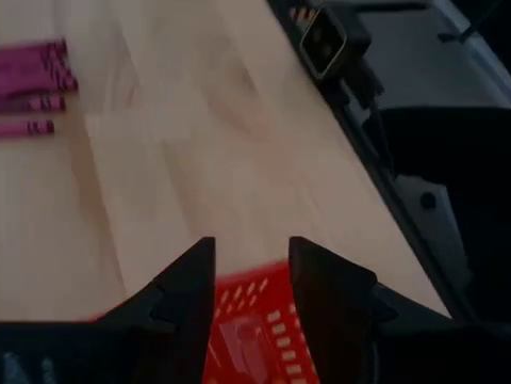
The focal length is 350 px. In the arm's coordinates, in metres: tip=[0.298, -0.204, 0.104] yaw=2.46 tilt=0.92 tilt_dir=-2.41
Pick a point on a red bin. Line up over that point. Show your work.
Red bin: pixel (251, 325)
Spot straight below the gripper: (209, 324)
Gap right in the image ≈ 0.025 m
Gap up in the image ≈ 0.000 m
Image right, in the arm's axes = (cos(yaw), sin(yaw)) = (cos(2.46), sin(2.46)) = (-0.777, 0.630)
Image up, in the arm's axes = (-sin(yaw), cos(yaw)) = (-0.630, -0.777)
Move = gap right · image right + gap up · image up = 0.025 · (-0.777, 0.630) + 0.000 · (-0.630, -0.777) = (-0.019, 0.016) m
Goal = tip + move = (0.298, -0.204) + (-0.019, 0.016) = (0.279, -0.188) m
Distance to move = √((-0.019)² + 0.016²) = 0.025 m
Lined up already (within 0.02 m)? 0.025 ≥ 0.02, so no
